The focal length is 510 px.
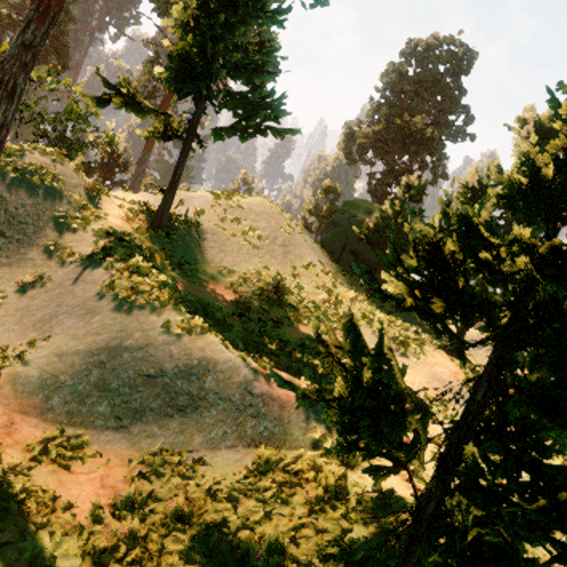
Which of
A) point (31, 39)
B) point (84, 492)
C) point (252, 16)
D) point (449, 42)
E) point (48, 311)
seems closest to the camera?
point (84, 492)

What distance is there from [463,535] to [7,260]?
14.7m

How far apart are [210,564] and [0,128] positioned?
30.7 feet

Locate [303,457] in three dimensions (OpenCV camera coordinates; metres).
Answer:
(0.44, 3.28, 10.51)

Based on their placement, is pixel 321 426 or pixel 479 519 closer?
pixel 479 519

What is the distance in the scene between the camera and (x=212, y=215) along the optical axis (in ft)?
67.4

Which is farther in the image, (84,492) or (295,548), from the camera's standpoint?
(84,492)

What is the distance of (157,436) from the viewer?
10.7m

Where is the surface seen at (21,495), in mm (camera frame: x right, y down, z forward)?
(-3969, 3161, 8748)

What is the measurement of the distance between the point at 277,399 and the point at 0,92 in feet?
28.3

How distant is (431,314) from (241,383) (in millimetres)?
7219

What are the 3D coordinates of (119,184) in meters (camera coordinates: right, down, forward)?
(-14.27, -8.90, 45.44)

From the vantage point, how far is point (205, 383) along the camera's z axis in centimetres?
1120

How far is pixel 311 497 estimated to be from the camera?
9.31 meters

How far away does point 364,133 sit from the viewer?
40.8m

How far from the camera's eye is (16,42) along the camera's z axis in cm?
1057

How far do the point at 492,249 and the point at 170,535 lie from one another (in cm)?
694

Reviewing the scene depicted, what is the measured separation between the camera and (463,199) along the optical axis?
65.9ft

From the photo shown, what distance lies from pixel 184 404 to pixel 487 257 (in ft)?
28.0

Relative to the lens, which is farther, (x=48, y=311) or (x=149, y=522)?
(x=48, y=311)

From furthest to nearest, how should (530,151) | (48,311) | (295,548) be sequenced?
(48,311)
(295,548)
(530,151)

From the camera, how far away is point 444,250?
4167 mm

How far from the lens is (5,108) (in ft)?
35.8
